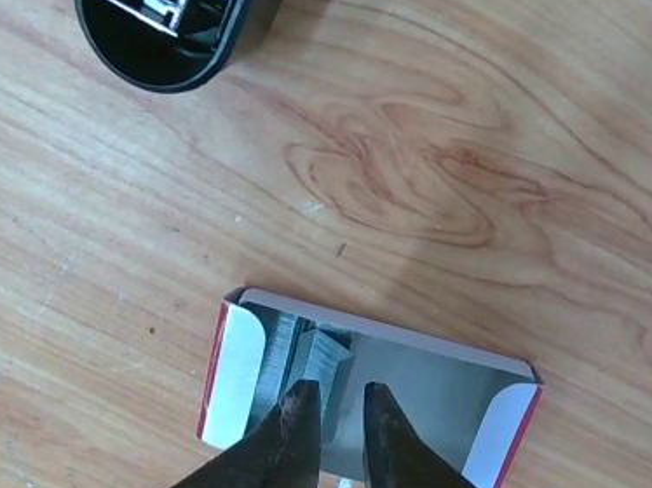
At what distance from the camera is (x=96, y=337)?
165mm

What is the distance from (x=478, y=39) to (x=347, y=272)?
5.5 centimetres

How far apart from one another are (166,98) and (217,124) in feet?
0.04

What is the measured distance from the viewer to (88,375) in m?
0.17

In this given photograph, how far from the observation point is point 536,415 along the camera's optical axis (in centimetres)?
15.6

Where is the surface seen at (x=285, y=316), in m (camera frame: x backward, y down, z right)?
(-0.150, 0.016, -0.009)

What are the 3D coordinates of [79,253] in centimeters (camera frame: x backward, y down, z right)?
(-15.8, 0.3, -5.6)

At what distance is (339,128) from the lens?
0.14 metres

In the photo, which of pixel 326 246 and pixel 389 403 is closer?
pixel 389 403

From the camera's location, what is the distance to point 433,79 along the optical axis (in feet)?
0.44

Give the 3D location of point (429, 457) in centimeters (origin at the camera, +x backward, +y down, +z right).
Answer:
(-9.8, 3.2, 1.5)

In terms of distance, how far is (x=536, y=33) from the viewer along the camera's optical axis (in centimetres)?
12.8

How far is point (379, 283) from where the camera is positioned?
0.15 metres

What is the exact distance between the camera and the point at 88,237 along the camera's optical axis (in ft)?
0.51

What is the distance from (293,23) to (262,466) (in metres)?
0.08

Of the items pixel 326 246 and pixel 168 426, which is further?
pixel 168 426

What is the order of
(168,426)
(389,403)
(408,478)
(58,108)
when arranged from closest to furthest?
(408,478)
(389,403)
(58,108)
(168,426)

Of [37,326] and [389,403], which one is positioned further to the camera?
[37,326]

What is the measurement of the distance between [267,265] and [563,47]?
7.5cm

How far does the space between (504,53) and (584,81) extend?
0.02 m

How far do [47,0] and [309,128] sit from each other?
0.183 feet

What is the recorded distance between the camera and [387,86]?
13.6 centimetres

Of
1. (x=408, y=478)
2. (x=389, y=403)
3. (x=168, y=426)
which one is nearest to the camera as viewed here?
(x=408, y=478)
